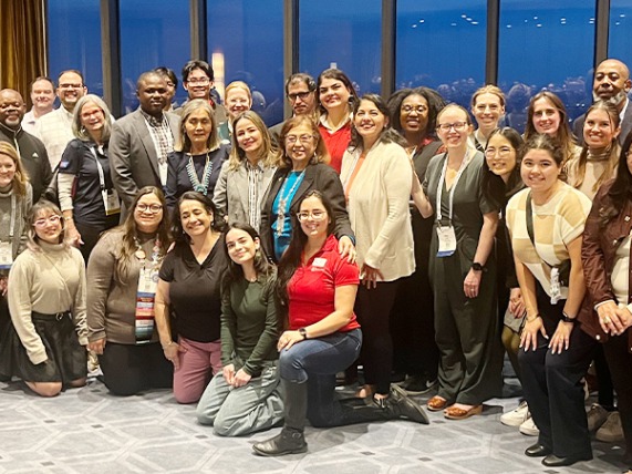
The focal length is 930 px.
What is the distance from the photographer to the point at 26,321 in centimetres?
439

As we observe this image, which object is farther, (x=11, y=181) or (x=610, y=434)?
(x=11, y=181)

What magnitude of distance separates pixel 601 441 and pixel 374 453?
3.03ft

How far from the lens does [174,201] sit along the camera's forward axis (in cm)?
454

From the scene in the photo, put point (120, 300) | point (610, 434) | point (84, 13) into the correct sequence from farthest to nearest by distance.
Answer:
point (84, 13) → point (120, 300) → point (610, 434)

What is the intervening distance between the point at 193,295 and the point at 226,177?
0.58 m

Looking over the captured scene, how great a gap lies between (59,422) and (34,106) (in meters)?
2.43

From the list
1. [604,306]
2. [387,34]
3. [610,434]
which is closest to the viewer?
[604,306]

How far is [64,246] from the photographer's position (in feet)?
14.6

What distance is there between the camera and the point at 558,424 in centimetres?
341

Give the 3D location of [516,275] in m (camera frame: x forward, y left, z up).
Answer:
(3.76, -0.81, -0.15)

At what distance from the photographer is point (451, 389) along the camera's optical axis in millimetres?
4184

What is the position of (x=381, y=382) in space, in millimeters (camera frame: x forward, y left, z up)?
(4118, -289, -645)

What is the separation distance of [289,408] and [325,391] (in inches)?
12.6

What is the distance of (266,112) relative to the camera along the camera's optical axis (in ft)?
29.1

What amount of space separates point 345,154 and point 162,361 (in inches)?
53.2

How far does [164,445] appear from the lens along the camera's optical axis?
3.69 m

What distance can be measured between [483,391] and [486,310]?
36cm

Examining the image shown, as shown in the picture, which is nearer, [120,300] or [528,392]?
[528,392]

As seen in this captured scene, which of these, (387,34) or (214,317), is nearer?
(214,317)

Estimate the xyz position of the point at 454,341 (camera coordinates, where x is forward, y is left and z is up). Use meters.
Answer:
(4.18, -0.62, -0.47)

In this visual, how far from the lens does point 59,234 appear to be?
4.40 metres

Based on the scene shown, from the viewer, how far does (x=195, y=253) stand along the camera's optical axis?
421cm
